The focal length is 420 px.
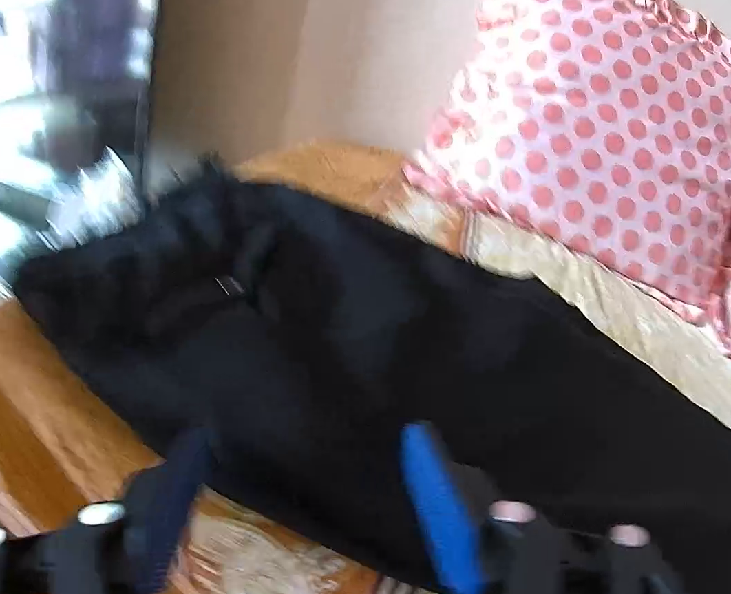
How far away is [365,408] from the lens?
0.171m

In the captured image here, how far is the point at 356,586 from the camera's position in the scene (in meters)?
0.124

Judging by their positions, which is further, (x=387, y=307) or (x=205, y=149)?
(x=205, y=149)

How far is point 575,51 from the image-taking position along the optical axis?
1.423ft

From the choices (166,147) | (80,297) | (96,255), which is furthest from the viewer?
(166,147)

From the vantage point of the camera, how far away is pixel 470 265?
0.296 meters

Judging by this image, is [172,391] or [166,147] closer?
[172,391]

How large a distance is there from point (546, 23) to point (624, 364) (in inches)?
17.60

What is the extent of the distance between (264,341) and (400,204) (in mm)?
304

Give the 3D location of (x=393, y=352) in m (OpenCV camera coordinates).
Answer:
(0.014, 0.027, 0.205)

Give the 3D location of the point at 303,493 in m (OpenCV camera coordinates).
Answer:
(-0.020, 0.066, 0.130)

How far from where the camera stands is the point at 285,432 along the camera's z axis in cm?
14.1

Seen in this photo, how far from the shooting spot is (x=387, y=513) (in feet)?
0.425

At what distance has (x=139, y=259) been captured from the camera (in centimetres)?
19.2

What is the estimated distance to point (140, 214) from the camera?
253 mm

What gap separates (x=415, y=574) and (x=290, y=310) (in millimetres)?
135

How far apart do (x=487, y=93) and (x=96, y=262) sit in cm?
51.9

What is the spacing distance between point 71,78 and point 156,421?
0.774 m

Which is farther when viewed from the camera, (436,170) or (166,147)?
(166,147)

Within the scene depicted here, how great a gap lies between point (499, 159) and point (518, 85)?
4.21 inches

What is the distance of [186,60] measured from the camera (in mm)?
678

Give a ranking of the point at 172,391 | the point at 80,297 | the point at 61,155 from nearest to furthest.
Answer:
the point at 172,391, the point at 80,297, the point at 61,155

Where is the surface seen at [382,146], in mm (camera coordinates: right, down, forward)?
(32, -245, 663)
